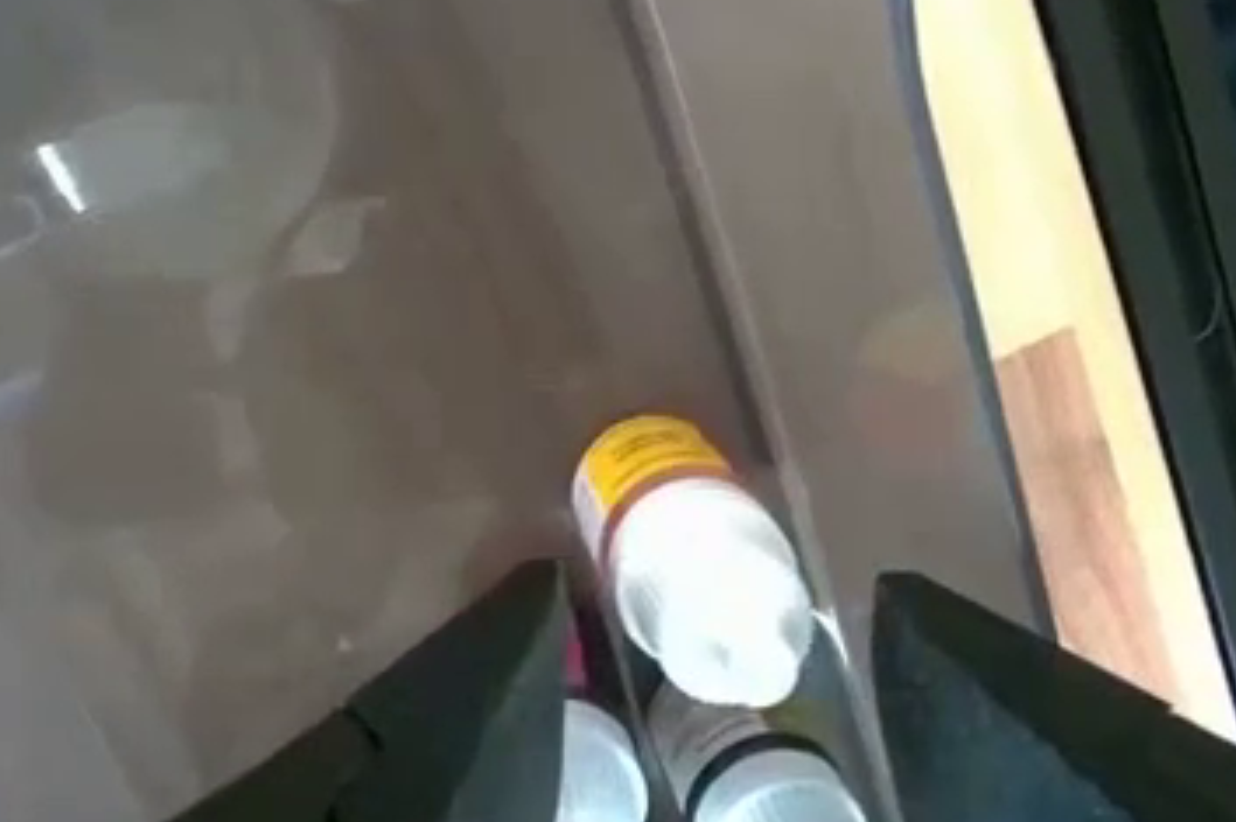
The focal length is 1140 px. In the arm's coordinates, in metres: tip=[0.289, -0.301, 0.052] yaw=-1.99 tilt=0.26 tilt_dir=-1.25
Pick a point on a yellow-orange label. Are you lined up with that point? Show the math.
Yellow-orange label: pixel (653, 445)
Spot straight below the gripper: (724, 613)
Error right in the image ~ -0.002 m
Error up in the image ~ 0.012 m
Image right, in the arm's axes = (cos(yaw), sin(yaw)) = (cos(-1.99), sin(-1.99)) = (-0.407, -0.913)
Image up, in the arm's axes = (-sin(yaw), cos(yaw)) = (0.913, -0.407)
Move = error right * image right + error up * image up = -0.002 * (-0.407, -0.913) + 0.012 * (0.913, -0.407) = (0.012, -0.003) m
New position = tip + move = (0.289, -0.301) + (0.012, -0.003) = (0.301, -0.304) m
Length of the move = sqrt(0.012**2 + (-0.003)**2) = 0.012 m
Lined up (within 0.02 m)? 0.012 < 0.02, so yes
